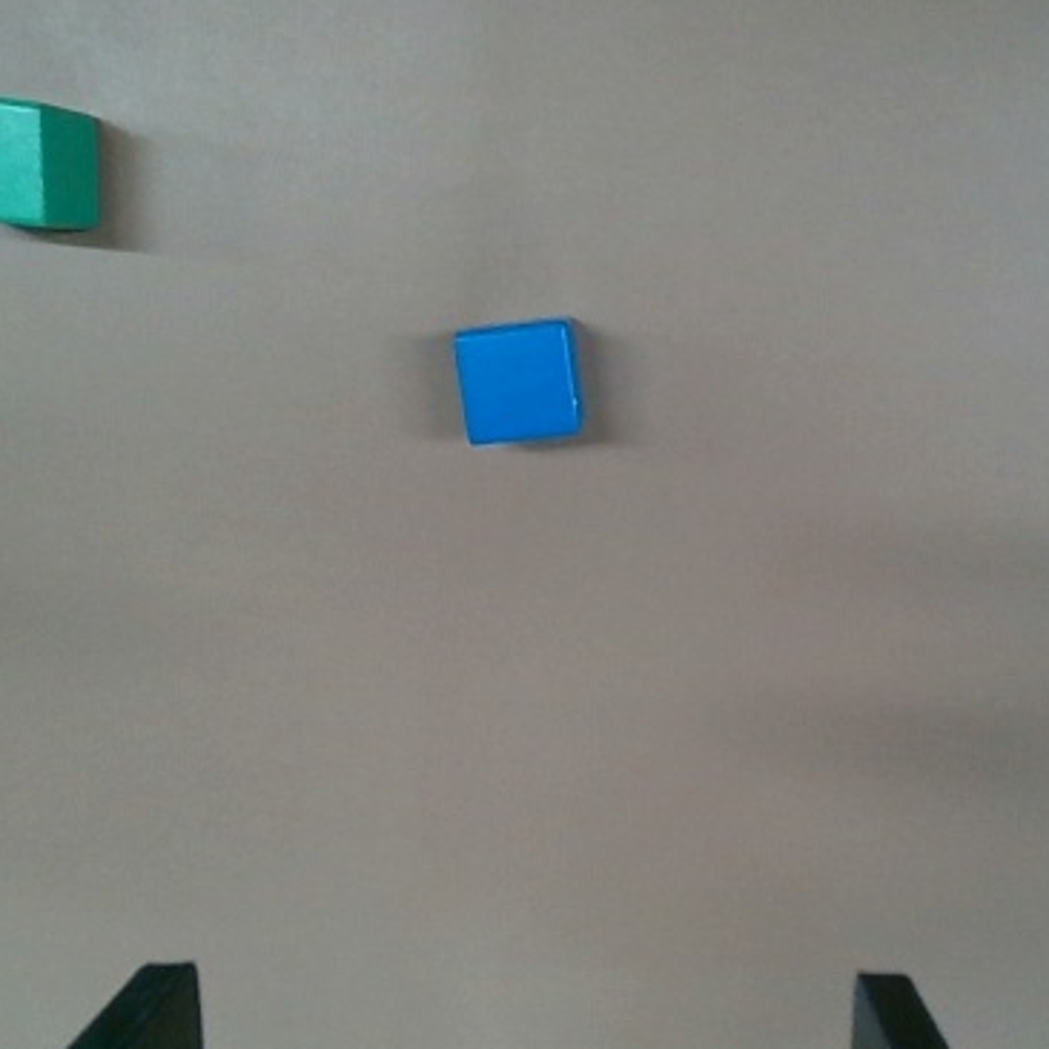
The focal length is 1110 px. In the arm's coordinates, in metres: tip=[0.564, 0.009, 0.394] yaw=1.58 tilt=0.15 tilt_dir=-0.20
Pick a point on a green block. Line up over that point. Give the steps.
Green block: at (10, 159)
Where the gripper would land: (606, 504)
Offset right in the picture: about -0.242 m
Offset up in the picture: about 0.156 m
Picture right, in the arm's axes = (cos(yaw), sin(yaw)) = (cos(1.58), sin(1.58)) = (-0.009, 1.000)
Picture up, in the arm's axes = (-sin(yaw), cos(yaw)) = (-1.000, -0.009)
Move = offset right * picture right + offset up * picture up = -0.242 * (-0.009, 1.000) + 0.156 * (-1.000, -0.009) = (-0.154, -0.243) m
New position = tip + move = (0.564, 0.009) + (-0.154, -0.243) = (0.410, -0.234) m
Distance to move = sqrt((-0.154)^2 + (-0.243)^2) = 0.288 m
Lined up before moving (within 0.02 m)? 0.288 >= 0.02, so no
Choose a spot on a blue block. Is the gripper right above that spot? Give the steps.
Blue block: at (520, 371)
Where the gripper would land: (606, 504)
Offset right in the picture: about -0.034 m
Offset up in the picture: about 0.067 m
Picture right, in the arm's axes = (cos(yaw), sin(yaw)) = (cos(1.58), sin(1.58)) = (-0.009, 1.000)
Picture up, in the arm's axes = (-sin(yaw), cos(yaw)) = (-1.000, -0.009)
Move = offset right * picture right + offset up * picture up = -0.034 * (-0.009, 1.000) + 0.067 * (-1.000, -0.009) = (-0.067, -0.035) m
New position = tip + move = (0.564, 0.009) + (-0.067, -0.035) = (0.497, -0.026) m
Distance to move = sqrt((-0.067)^2 + (-0.035)^2) = 0.076 m
Lined up (within 0.02 m)? 0.076 >= 0.02, so no
